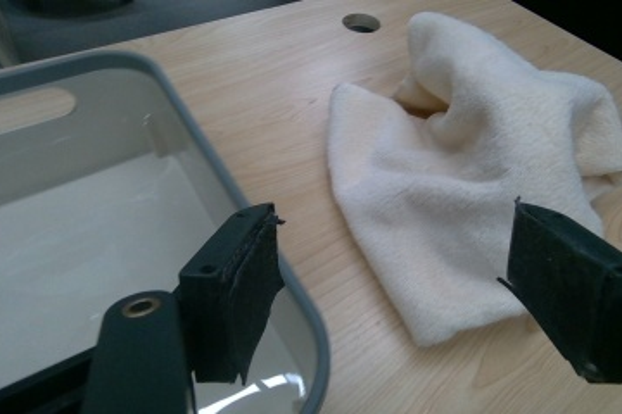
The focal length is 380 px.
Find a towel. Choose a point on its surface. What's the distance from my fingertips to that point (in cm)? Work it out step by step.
Where the fingertips would meet: pixel (388, 228), depth ~ 11.2 cm
Towel: pixel (472, 181), depth ~ 25.9 cm
Ahead = object depth - fingertip depth = 25.9 - 11.2 = 14.7 cm
Right of the fingertips ~ 7.3 cm
Down from the fingertips ~ -2.4 cm
Distance = sqrt(ahead**2 + right**2 + down**2) = sqrt(14.7**2 + 7.3**2 + (-2.4)**2) = 16.6 cm
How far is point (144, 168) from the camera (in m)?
0.30
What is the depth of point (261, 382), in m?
0.21
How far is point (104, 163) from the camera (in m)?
0.29
